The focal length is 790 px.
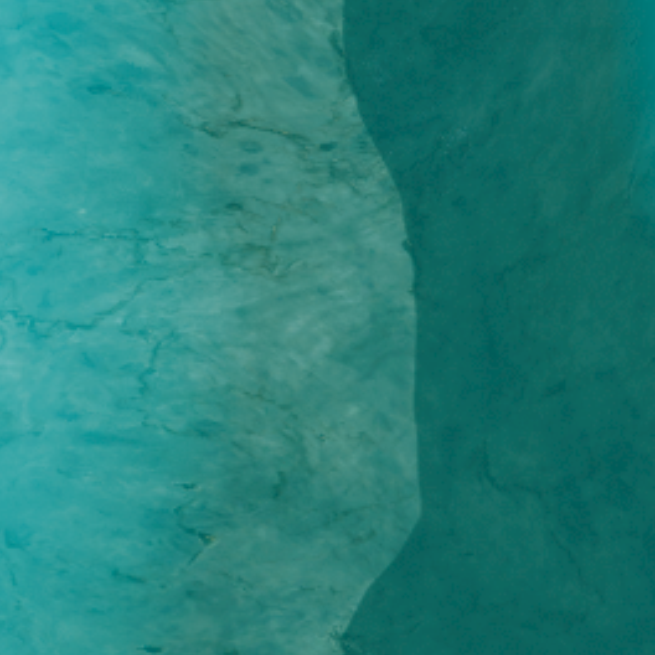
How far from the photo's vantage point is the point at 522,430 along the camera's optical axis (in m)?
9.08

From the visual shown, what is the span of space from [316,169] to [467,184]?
206 centimetres

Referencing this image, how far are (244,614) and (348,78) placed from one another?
24.9 ft

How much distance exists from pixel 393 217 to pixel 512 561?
447 cm

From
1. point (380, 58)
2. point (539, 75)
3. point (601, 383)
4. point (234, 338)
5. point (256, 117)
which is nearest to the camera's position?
point (601, 383)

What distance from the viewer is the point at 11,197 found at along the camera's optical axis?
890 centimetres

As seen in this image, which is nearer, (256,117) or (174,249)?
(174,249)

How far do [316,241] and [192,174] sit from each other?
5.86 ft

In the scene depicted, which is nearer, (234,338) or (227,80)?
(234,338)

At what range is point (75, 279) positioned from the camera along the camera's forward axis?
8635 mm

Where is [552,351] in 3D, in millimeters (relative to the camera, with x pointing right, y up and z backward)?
(2494, -245, -8854)

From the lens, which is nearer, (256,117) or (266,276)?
(266,276)

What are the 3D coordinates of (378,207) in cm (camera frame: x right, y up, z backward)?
(66, 160, -1039)

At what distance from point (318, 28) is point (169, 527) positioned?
300 inches

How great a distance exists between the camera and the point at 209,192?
32.6 feet

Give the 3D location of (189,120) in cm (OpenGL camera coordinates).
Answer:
(-180, 272, -1029)

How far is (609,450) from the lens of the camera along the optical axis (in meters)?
8.37

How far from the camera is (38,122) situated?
936 centimetres

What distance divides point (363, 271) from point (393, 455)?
2283 millimetres

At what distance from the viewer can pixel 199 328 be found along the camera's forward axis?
29.1ft

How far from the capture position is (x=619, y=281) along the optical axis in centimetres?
793

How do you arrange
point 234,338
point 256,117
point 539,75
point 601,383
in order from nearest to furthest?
point 601,383, point 234,338, point 539,75, point 256,117

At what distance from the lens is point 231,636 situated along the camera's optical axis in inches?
345
